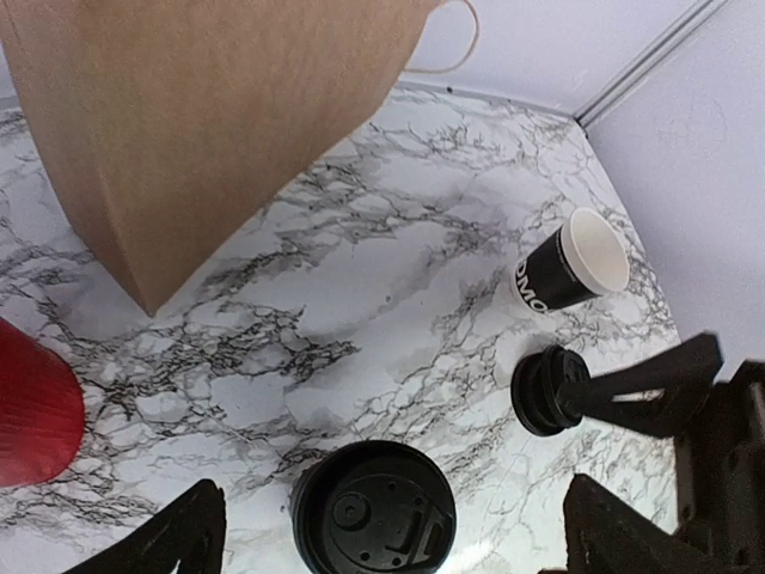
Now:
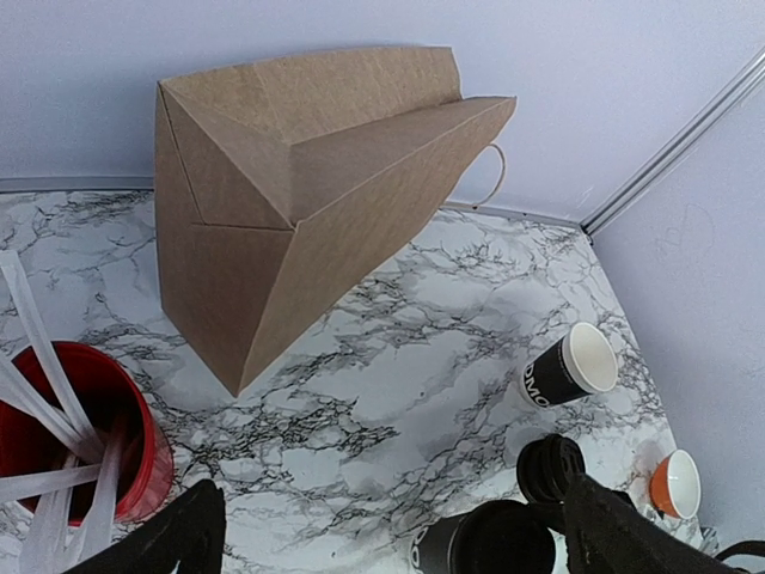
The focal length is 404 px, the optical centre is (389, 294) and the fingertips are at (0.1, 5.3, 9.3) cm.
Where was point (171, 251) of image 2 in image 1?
[40, 137]
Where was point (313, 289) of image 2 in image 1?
[215, 158]
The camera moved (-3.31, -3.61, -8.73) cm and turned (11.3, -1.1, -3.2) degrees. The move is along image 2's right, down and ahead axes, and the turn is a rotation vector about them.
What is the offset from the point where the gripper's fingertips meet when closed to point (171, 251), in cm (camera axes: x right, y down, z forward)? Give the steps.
Match in image 1: (40, 137)
Lens distortion: too large to triangulate
Depth by eye: about 26.5 cm
Right of the camera: about -15.9 cm
Down from the camera: about -3.2 cm
From the fingertips = (right, down, depth) - fingertips = (-15.9, -3.2, 26.5) - (0.1, 5.3, 9.3) = (-16.0, -8.5, 17.2) cm
Would closing now pinch that exact spot? no
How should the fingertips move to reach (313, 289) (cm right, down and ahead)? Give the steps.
Match in image 1: (215, 158)
Lens distortion: too large to triangulate
Depth by eye: about 28.9 cm
Right of the camera = (x - centre x) * depth / focal length = (313 - 389) * 28.9 / 404 = -5.4 cm
Down from the camera = (y - centre y) * depth / focal length = (289 - 294) * 28.9 / 404 = -0.4 cm
From the fingertips = (right, down, depth) - fingertips = (-5.4, -0.4, 28.9) - (0.1, 5.3, 9.3) = (-5.5, -5.7, 19.6) cm
Would closing now pinch that exact spot? no
